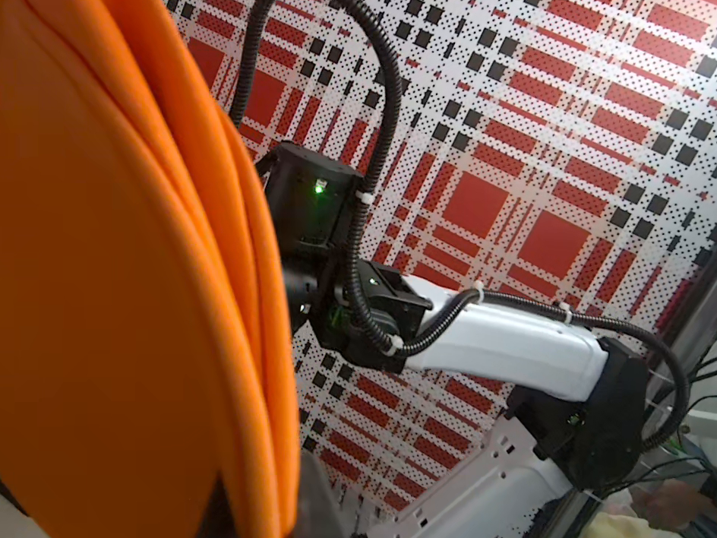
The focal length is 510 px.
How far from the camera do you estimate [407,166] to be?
774 mm

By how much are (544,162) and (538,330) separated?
363 mm

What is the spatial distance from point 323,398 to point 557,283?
0.384 metres

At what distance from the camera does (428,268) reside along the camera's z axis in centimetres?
80.3

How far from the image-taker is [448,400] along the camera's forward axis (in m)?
0.839

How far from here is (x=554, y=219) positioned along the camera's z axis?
770 millimetres

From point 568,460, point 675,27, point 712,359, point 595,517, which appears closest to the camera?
point 568,460

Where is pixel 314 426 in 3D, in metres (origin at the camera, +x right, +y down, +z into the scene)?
(-0.080, 0.236, 0.875)

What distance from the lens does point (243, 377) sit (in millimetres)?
73

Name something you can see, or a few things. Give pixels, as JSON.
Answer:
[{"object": "orange fabric", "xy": [96, 259]}]

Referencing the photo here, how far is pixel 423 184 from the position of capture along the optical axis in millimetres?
777

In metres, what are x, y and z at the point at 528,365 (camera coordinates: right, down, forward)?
(0.131, 0.070, 0.462)

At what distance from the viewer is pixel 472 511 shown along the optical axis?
1.680ft

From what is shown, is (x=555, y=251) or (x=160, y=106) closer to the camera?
(x=160, y=106)

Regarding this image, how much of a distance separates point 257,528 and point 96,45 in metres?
0.071

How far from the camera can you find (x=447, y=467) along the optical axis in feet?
2.833

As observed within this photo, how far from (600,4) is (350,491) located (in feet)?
2.488

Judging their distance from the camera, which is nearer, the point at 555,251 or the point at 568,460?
the point at 568,460
